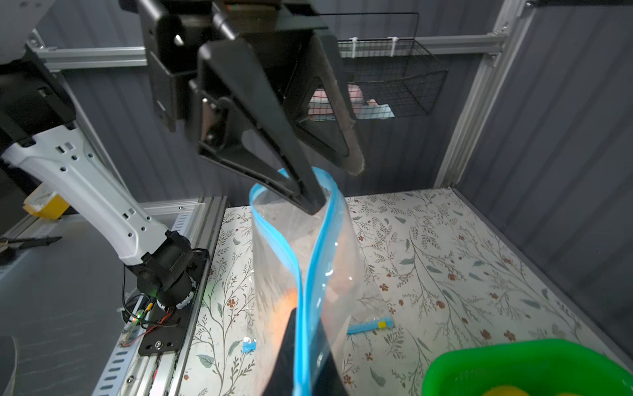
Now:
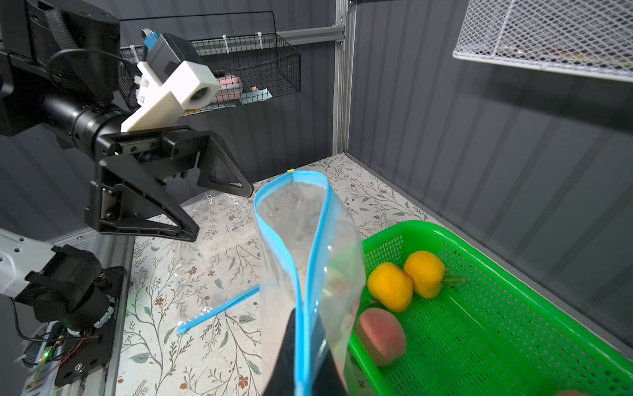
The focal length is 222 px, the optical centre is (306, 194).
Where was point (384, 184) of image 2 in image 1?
[508, 250]
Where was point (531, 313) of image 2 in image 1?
out of view
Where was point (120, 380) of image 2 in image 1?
[185, 376]
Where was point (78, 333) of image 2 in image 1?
[164, 307]
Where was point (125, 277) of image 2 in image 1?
[207, 263]
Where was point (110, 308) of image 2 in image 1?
[191, 293]
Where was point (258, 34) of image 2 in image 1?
[393, 38]
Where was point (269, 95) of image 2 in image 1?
[391, 114]
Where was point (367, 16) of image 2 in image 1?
[552, 24]
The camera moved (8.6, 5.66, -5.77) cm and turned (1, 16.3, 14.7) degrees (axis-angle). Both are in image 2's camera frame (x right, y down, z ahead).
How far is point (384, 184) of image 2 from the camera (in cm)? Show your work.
In image 1: (508, 250)
Lens distortion: small
With the camera's turn undone = (508, 250) rotated by (-1, -16.3, -14.7) degrees = (421, 207)
Parallax in x = 421 - 384 = 37 px
Pixels from centre = 421 - 306 = 115 px
Depth = (focal length · move right - pixels from centre · move ahead) / parallax = (222 · 8.6 - 115 · (-5.77)) / 37 = (1909.2 - (-663.55)) / 37 = 2572.75 / 37 = 69.5 cm
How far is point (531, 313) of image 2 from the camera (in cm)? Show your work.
In image 1: out of view, so can't triangulate
Depth ≈ 31.1 cm
